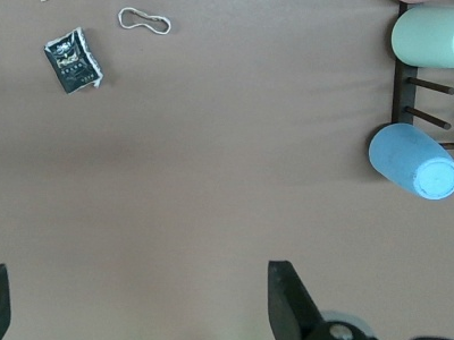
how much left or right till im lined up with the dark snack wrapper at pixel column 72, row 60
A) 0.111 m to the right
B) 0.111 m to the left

B) 0.111 m to the left

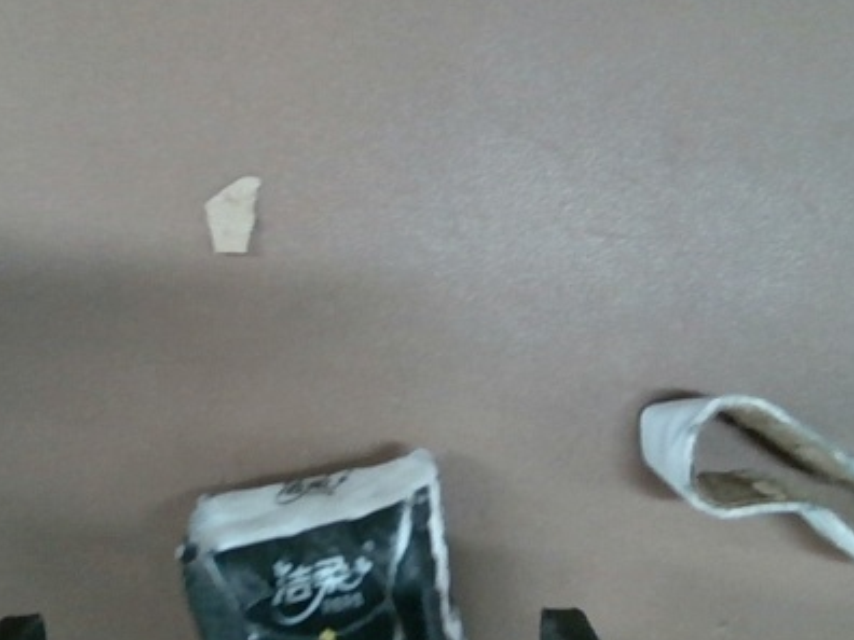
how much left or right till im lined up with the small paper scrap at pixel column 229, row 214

0.016 m to the left

